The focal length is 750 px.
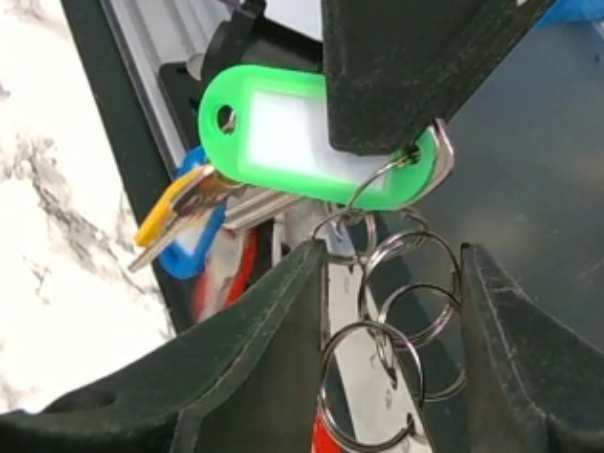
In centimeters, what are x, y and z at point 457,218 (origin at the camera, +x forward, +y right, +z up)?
(56.1, 11.9, 0.6)

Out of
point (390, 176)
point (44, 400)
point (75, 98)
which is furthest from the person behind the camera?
point (75, 98)

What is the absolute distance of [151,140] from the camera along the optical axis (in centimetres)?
52.7

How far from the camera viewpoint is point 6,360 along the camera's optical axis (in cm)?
41.7

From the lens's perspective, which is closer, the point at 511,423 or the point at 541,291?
the point at 511,423

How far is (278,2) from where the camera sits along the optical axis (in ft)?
1.267

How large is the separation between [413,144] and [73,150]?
0.401 m

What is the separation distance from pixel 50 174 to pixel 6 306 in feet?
0.303

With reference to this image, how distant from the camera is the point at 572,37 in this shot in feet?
2.476

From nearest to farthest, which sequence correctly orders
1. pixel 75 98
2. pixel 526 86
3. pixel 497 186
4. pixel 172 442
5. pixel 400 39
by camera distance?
pixel 172 442
pixel 400 39
pixel 75 98
pixel 497 186
pixel 526 86

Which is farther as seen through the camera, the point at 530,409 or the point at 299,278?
the point at 299,278

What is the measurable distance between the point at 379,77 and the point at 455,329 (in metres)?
0.406

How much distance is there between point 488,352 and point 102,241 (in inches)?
15.87

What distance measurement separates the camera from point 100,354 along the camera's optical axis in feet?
1.415

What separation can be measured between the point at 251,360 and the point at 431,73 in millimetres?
53

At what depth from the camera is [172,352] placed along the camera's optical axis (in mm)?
95

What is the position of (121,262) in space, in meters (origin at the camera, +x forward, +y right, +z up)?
(0.466, -0.104, -0.020)

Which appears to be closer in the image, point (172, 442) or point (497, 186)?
point (172, 442)

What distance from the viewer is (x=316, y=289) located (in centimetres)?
13.4

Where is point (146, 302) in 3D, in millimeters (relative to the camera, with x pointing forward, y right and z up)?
(456, -88, -43)

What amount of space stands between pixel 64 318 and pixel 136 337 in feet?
0.130

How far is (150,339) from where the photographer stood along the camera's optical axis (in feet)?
1.456

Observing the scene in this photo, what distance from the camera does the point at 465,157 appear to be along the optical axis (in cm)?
60.0
